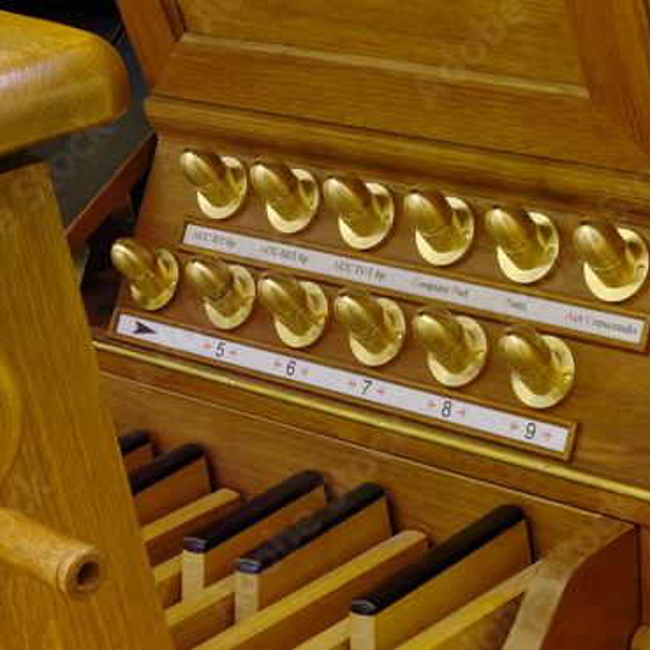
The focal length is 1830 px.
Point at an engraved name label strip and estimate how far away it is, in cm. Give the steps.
Location: (421, 284)
Opposite edges: (185, 235), (643, 333)
Size in pixels = √((643 − 185)² + (333 − 235)²) = 468 px
Actual size ≈ 36.8 cm
Distance = focal length × actual size ÷ size in pixels = 1830 × 36.8 ÷ 468 = 143.9 cm
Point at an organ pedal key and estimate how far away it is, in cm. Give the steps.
Location: (310, 548)
Opposite edges: (236, 598), (384, 501)
Size in pixels = √((384 − 236)² + (598 − 501)²) = 177 px
Actual size ≈ 13.4 cm
Distance = focal length × actual size ÷ size in pixels = 1830 × 13.4 ÷ 177 = 138.5 cm
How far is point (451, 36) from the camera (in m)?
1.381
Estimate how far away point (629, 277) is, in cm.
134.0
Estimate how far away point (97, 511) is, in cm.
106.4
